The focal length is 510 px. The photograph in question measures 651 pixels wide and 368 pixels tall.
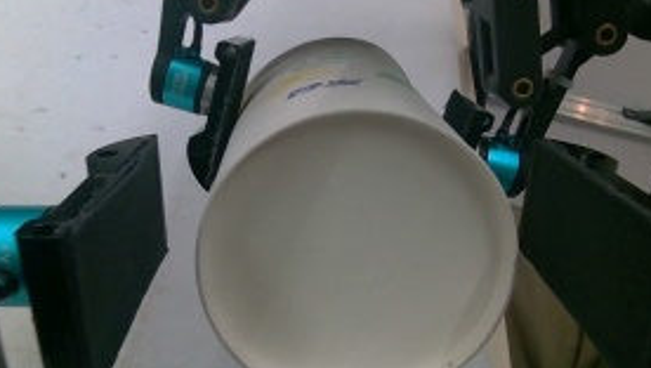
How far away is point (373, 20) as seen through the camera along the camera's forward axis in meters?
0.347

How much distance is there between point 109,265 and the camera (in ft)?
0.259

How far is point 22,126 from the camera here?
244mm

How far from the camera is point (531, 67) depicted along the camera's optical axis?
127mm

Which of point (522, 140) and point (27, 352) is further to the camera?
point (27, 352)

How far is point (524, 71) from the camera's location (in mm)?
127

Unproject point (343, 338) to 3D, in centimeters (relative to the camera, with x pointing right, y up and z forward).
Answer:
(0.3, -2.8, 9.3)

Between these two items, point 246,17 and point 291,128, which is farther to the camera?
point 246,17

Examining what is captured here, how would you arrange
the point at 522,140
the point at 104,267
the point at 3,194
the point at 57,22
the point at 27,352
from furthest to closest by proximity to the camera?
1. the point at 57,22
2. the point at 3,194
3. the point at 27,352
4. the point at 522,140
5. the point at 104,267

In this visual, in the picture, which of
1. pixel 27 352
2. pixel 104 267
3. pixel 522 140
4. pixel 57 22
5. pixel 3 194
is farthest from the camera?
pixel 57 22

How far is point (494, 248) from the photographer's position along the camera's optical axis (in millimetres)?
89

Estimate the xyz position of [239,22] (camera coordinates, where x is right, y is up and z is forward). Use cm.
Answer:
(-5.5, 10.4, 32.1)

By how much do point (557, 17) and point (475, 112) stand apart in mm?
32

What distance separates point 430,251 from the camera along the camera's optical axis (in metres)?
0.089

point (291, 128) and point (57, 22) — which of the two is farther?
point (57, 22)

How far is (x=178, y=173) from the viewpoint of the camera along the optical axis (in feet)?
0.799

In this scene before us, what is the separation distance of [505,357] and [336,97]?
17.6cm

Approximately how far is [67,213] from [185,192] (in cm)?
16.8

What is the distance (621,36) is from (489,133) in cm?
3.8

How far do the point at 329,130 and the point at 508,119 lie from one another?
7.6cm

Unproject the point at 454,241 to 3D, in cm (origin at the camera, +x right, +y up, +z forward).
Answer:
(2.2, -1.0, 8.9)

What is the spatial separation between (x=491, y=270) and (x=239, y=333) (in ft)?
0.149

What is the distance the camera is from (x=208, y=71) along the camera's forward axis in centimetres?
13.4
